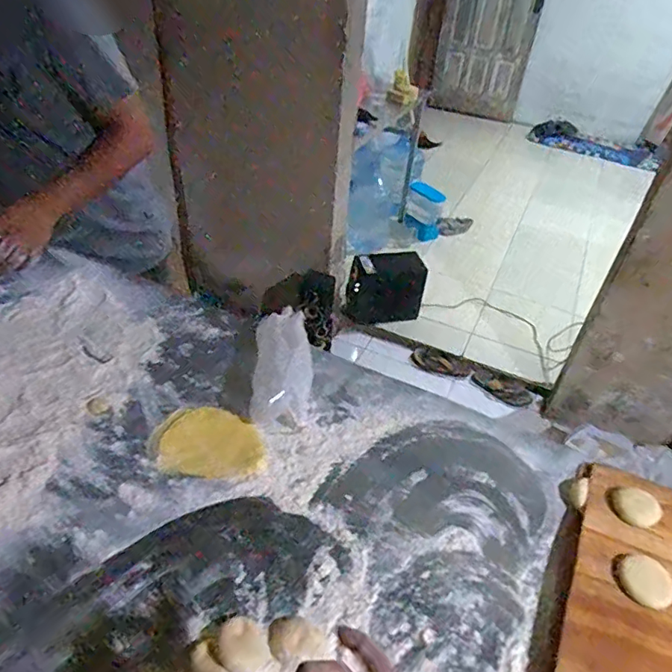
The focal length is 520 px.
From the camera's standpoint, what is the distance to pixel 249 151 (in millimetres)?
1169

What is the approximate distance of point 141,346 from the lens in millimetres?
820

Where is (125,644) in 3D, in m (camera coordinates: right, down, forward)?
(-0.210, 0.307, 0.512)

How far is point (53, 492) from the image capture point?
61.7 cm

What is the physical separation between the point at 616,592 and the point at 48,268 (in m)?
0.99

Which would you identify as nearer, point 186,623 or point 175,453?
point 186,623

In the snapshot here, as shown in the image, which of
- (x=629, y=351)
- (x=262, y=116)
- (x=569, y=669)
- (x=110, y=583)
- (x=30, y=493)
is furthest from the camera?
(x=629, y=351)

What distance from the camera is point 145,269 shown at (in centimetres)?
103.3

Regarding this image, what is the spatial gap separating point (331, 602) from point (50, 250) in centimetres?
77.9

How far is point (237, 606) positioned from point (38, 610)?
0.20m

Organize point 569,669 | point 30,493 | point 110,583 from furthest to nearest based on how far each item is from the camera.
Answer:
point 30,493, point 110,583, point 569,669

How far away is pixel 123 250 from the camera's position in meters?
1.00

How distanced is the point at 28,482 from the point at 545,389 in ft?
6.32

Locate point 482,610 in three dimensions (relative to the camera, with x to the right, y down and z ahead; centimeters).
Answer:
(16.0, 29.9, 56.2)

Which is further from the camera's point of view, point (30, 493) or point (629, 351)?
point (629, 351)

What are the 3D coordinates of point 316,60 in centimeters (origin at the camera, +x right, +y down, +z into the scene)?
(-4.8, -68.7, 128.7)

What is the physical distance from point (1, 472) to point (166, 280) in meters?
0.52

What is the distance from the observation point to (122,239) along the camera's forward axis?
1002 mm

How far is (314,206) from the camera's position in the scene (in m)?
1.70

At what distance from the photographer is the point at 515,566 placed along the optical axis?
1.986ft

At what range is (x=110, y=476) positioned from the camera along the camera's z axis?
64.5 centimetres

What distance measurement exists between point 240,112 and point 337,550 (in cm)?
87.4

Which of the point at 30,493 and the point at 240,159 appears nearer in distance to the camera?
the point at 30,493
